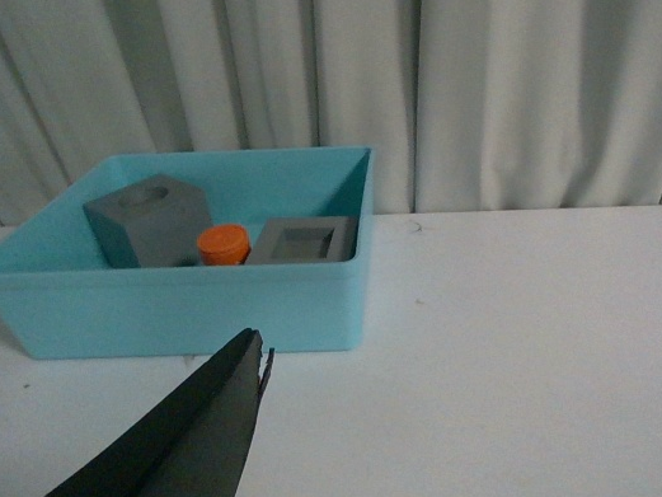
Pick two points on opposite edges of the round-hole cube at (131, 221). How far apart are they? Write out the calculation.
Physical size ≈ 12.4 cm
Opposite edges: (89, 224), (211, 218)
Size in the image = √((211 - 89)² + (224 - 218)²) = 122 px
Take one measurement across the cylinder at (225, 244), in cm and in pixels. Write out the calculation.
Physical size ≈ 4.6 cm
Opposite edges: (197, 244), (249, 244)
Size in the image = 249 - 197 = 52 px
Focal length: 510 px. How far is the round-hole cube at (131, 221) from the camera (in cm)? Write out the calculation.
Distance from the camera = focal length · physical size / size in the image = 510 · 12.4 / 122 = 51.8 cm
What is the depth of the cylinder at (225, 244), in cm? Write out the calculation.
Distance from the camera = focal length · physical size / size in the image = 510 · 4.6 / 52 = 45.1 cm
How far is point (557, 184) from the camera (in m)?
0.641
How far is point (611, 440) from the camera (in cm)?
36.8
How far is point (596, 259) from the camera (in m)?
0.556
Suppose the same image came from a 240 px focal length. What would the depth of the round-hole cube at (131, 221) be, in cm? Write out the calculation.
Distance from the camera = focal length · physical size / size in the image = 240 · 12.4 / 122 = 24.4 cm
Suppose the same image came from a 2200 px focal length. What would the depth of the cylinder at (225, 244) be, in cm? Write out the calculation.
Distance from the camera = focal length · physical size / size in the image = 2200 · 4.6 / 52 = 194.6 cm
